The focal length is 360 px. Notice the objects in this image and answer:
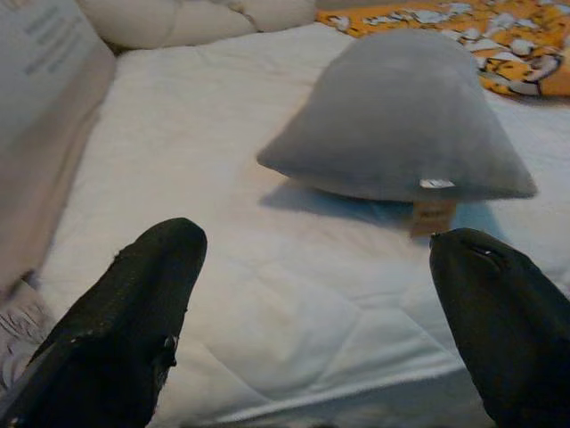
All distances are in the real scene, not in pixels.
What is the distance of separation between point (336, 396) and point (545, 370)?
29.3 cm

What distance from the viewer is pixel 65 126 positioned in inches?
24.67

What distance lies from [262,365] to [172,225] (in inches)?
10.22

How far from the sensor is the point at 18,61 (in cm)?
54.7

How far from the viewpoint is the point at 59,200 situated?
491mm

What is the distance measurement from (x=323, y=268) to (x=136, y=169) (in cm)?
33.9

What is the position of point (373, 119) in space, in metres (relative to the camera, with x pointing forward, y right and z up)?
(0.365, 0.087, 0.097)

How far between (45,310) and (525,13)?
1374mm

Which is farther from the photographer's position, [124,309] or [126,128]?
[126,128]

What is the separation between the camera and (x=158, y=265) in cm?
7.4

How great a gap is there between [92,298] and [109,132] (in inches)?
26.86

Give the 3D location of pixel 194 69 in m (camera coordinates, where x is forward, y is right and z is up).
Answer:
(0.911, -0.231, 0.366)

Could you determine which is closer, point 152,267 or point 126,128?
point 152,267

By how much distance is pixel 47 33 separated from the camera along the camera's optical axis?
2.175 feet

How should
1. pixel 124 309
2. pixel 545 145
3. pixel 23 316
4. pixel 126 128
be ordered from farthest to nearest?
pixel 126 128 → pixel 545 145 → pixel 23 316 → pixel 124 309

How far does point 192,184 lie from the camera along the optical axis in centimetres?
50.6

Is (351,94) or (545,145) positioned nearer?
(351,94)

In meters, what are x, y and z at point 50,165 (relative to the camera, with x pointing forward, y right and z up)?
(0.540, -0.352, 0.075)

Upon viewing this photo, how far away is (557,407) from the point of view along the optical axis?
6.0cm

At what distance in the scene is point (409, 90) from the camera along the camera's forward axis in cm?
36.8

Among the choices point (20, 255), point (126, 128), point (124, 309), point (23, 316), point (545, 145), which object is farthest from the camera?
point (126, 128)

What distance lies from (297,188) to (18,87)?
17.16 inches

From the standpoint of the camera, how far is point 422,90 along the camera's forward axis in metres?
0.365
